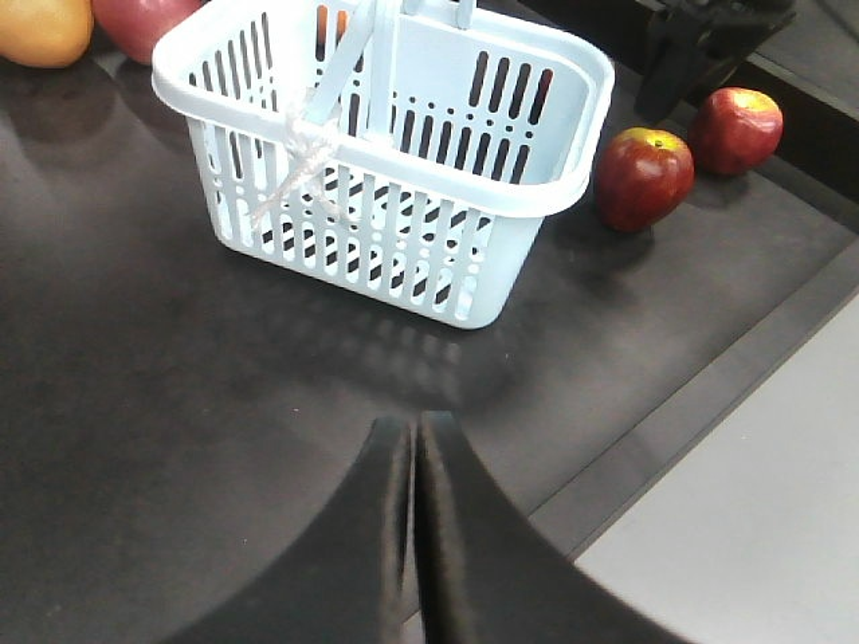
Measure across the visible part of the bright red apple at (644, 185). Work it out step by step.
Physical size: about 7.9 cm
Endpoints: (644, 128), (644, 227)
Size in pixels = 227 - 128 = 99 px
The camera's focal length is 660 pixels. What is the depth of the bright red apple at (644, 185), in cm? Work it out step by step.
Distance = focal length * physical size / size in pixels = 660 * 7.9 / 99 = 52.7 cm
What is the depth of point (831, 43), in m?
0.765
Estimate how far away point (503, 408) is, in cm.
43.2
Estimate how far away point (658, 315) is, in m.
0.503
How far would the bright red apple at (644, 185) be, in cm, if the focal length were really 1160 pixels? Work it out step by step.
Distance = focal length * physical size / size in pixels = 1160 * 7.9 / 99 = 92.6 cm
